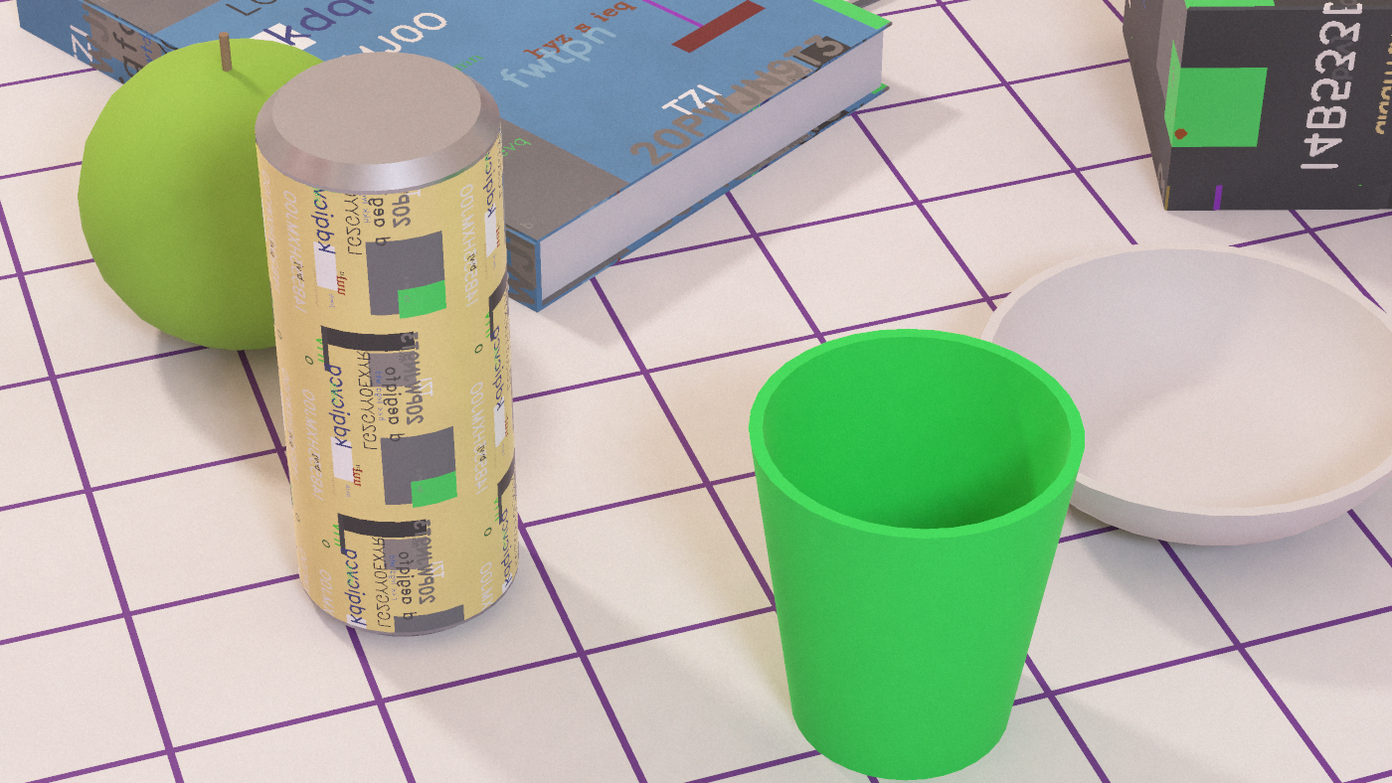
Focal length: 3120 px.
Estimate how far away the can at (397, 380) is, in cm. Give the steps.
Real size ≈ 13.9 cm
Opposite edges: (372, 53), (417, 635)
Size in pixels = √((417 - 372)² + (635 - 53)²) = 584 px
Depth = focal length × real size / size in pixels = 3120 × 13.9 / 584 = 74.3 cm
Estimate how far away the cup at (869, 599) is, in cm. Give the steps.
Real size ≈ 9.9 cm
Opposite edges: (826, 756), (944, 332)
Size in pixels = √((944 - 826)² + (756 - 332)²) = 440 px
Depth = focal length × real size / size in pixels = 3120 × 9.9 / 440 = 70.2 cm
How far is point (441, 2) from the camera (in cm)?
92.3
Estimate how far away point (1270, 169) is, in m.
0.870
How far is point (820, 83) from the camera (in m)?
0.903
